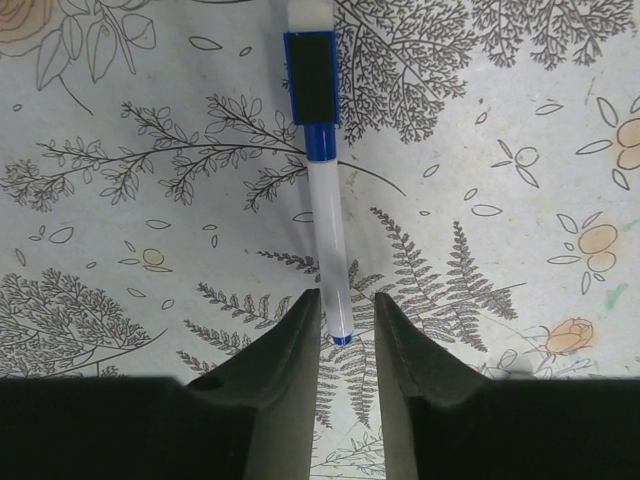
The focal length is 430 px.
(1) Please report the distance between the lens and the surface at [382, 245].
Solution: 14.8 centimetres
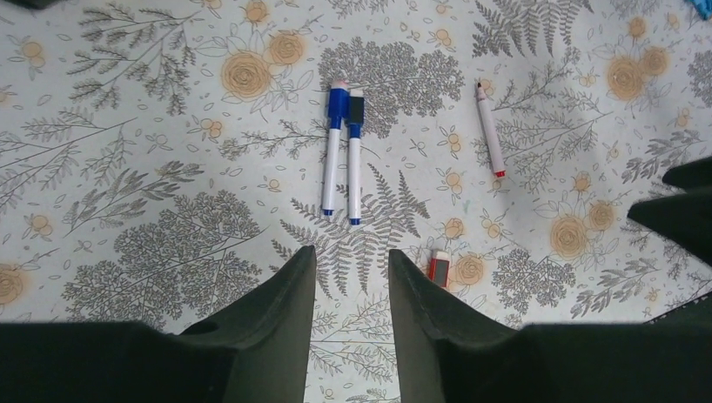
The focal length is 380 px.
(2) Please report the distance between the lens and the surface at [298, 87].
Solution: 31.7 centimetres
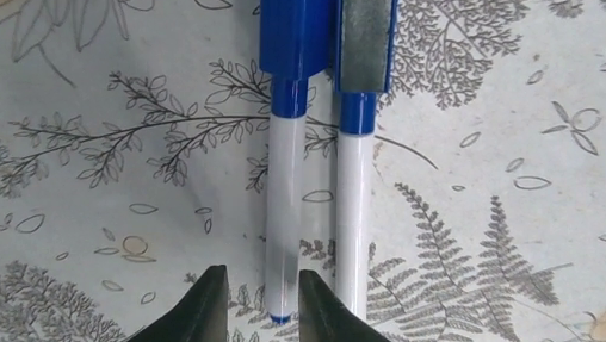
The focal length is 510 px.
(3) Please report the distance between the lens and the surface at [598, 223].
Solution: 15.4 centimetres
